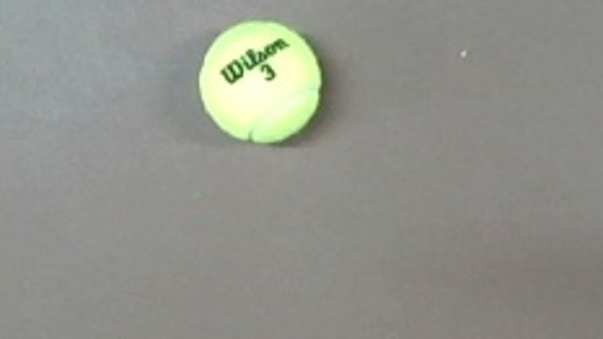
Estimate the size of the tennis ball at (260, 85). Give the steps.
Physical span ≈ 6.5 cm
Endpoints: (260, 21), (260, 141)
Apparent span = 141 − 21 = 120 px
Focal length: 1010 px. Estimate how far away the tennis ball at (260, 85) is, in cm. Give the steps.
Distance = focal length × physical span ÷ apparent span = 1010 × 6.5 ÷ 120 = 54.7 cm
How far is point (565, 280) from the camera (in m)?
0.630
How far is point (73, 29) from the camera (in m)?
0.602
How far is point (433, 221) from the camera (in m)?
0.623
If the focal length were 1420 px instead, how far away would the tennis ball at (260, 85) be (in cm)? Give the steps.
Distance = focal length × physical span ÷ apparent span = 1420 × 6.5 ÷ 120 = 76.9 cm
